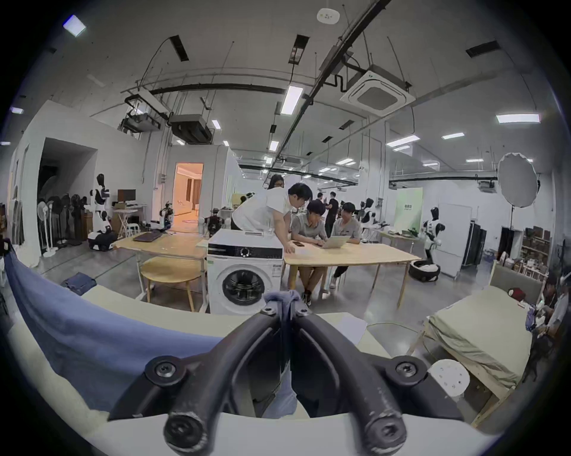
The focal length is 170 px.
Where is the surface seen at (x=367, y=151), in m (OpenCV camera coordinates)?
(3.168, -2.977, 5.606)

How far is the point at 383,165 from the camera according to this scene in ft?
18.345

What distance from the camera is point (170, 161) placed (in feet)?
16.084

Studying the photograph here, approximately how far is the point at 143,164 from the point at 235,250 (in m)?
5.759

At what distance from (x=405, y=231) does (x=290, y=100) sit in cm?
426.6

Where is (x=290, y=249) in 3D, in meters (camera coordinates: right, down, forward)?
(0.044, 0.189, 1.481)

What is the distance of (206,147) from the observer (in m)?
5.143

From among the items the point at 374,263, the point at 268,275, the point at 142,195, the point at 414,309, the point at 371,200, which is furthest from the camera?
the point at 142,195

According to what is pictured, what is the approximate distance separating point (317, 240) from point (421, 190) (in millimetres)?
3635

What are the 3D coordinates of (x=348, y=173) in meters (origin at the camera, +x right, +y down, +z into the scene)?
(3.057, -2.633, 7.494)

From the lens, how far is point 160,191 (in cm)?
478.0

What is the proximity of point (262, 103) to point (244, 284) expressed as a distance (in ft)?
22.019

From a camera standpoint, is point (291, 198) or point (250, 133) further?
point (250, 133)

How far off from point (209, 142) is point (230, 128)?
275.5 centimetres

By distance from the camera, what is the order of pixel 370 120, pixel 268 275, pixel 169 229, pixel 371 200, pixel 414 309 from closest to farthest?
pixel 268 275
pixel 414 309
pixel 169 229
pixel 371 200
pixel 370 120

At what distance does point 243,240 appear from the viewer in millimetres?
1359

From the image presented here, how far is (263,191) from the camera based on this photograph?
1714 mm

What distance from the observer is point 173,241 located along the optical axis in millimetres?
1387

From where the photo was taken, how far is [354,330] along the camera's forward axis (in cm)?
72.2

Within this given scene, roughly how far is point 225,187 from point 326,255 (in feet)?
18.068

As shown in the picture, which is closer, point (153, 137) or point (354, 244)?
point (354, 244)

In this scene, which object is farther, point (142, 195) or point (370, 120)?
point (370, 120)

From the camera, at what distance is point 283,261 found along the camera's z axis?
129.6 cm
